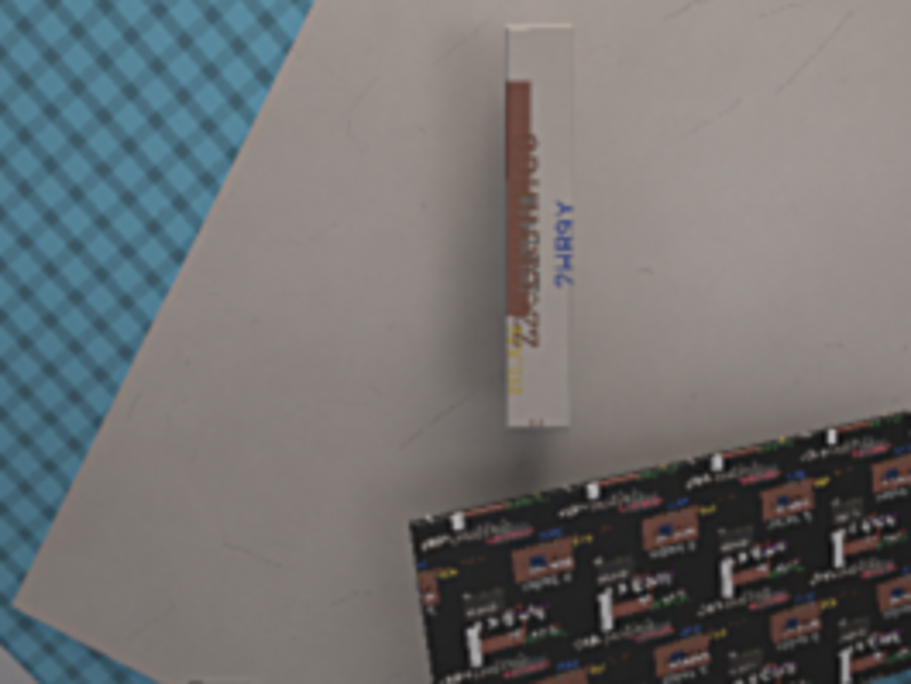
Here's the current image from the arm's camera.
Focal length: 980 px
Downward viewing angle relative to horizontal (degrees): 80
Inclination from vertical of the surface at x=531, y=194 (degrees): 90
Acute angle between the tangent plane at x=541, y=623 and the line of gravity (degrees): 70
